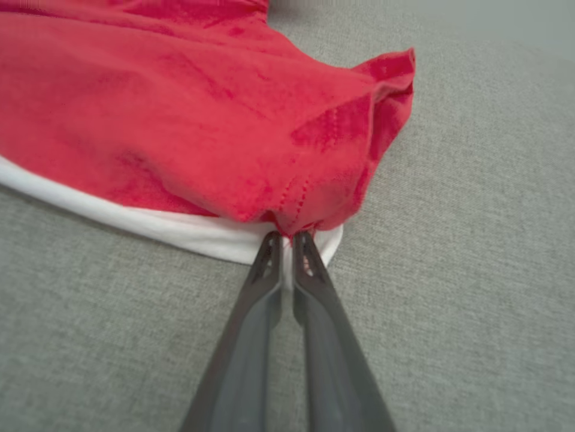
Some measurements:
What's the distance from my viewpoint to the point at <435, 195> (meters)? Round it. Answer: ~0.14 m
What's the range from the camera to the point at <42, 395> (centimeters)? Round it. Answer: ~8 cm
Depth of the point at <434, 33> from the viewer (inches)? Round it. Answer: ~9 in
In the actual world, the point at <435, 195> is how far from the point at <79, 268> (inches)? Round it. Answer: ~6 in
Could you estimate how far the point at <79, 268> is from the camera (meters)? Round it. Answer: ~0.09 m
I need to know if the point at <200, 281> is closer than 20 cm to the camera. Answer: Yes
